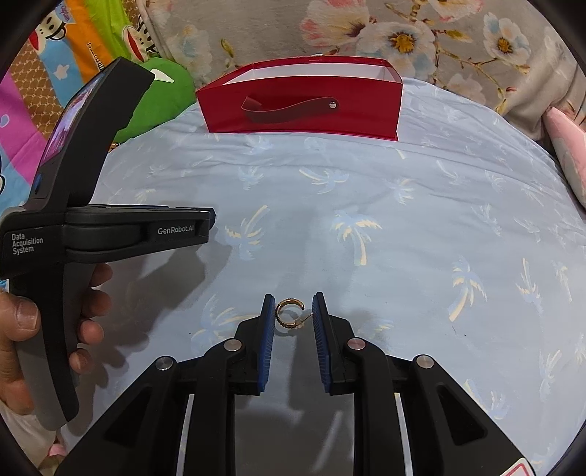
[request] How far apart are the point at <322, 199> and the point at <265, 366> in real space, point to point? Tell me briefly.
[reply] Just about 159 mm.
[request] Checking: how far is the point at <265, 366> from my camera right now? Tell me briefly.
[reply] Depth: 75 mm.
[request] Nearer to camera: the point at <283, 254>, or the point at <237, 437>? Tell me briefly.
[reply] Going with the point at <237, 437>.
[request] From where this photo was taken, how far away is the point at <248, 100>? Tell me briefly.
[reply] Close to 278 mm.
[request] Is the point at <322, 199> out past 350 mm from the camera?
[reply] No.
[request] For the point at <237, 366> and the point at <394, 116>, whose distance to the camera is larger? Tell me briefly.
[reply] the point at <394, 116>
